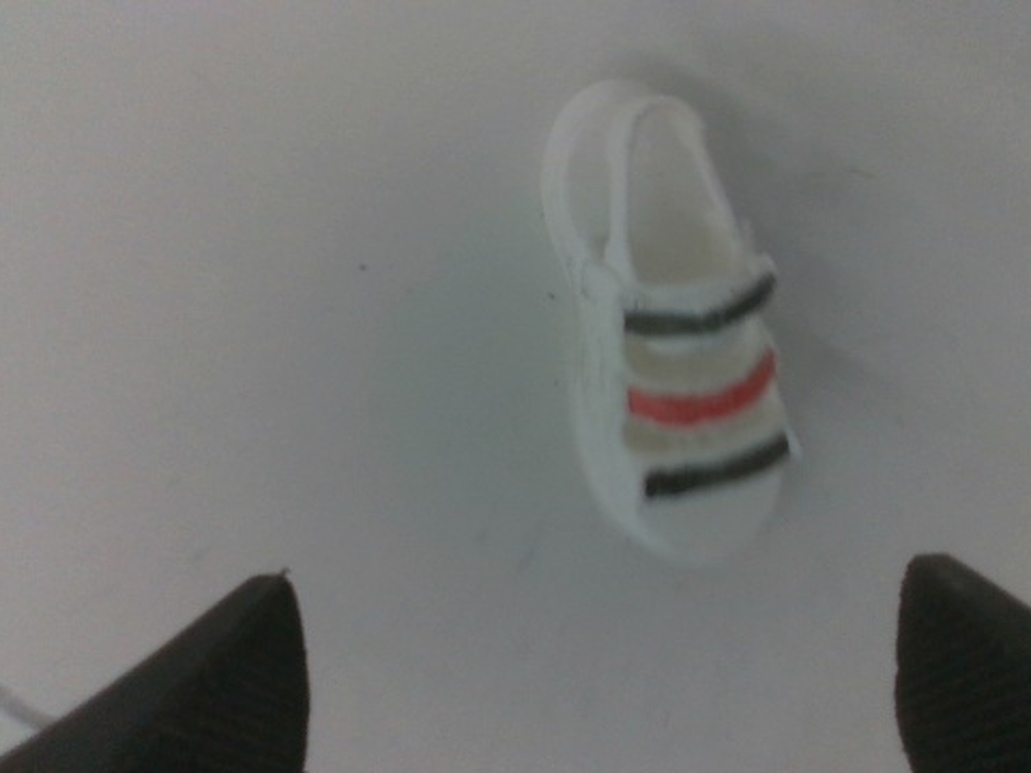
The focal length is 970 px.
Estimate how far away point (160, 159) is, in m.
0.252
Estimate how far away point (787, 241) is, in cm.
28.6
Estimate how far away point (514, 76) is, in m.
0.268
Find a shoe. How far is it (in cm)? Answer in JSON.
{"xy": [688, 447], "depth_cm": 24.5}
